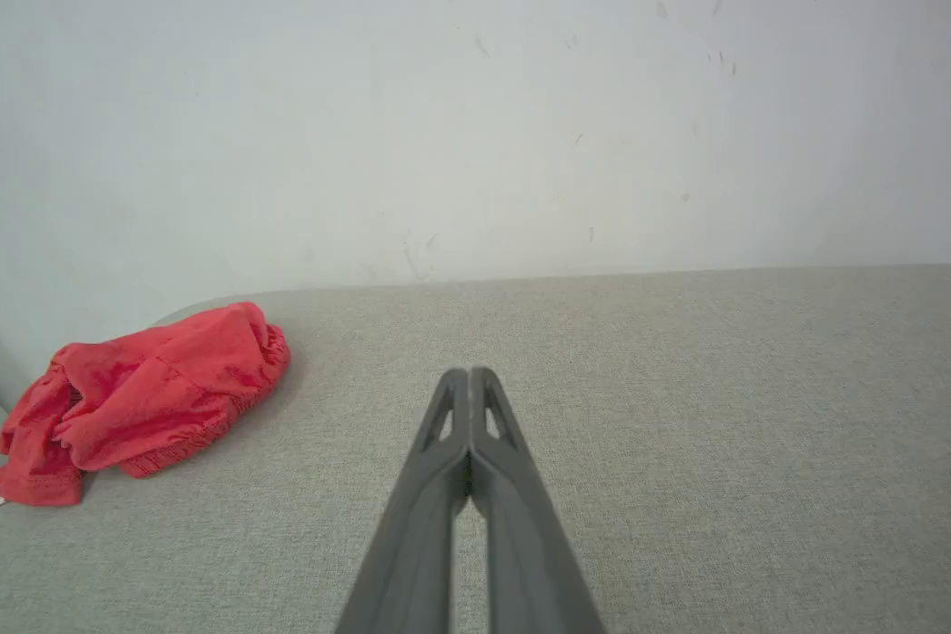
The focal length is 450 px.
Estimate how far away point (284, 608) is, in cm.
21.9
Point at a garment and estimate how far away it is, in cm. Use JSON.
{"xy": [141, 399], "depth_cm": 26.7}
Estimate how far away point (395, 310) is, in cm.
45.1
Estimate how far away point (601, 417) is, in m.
0.299
